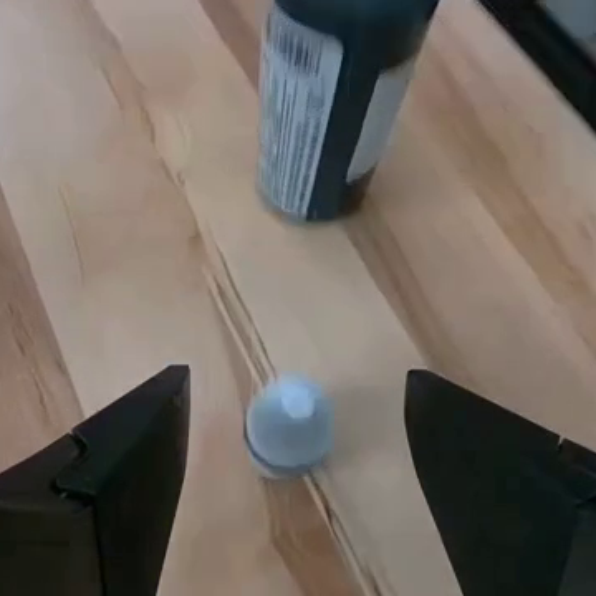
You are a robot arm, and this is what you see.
Q1. Along the gripper's forward direction, how far do the fingertips have left to the dark bottle at 333,103? (in cm)
A1. 2.6 cm

Q2. In the wrist-mounted camera's picture, how far above or below the tool's aim does the dark bottle at 333,103 appear? (in cm)
A2. Up: 5.6 cm

Q3. How far should you strafe to line up with the dark bottle at 333,103? (in cm)
A3. Right: 0.6 cm

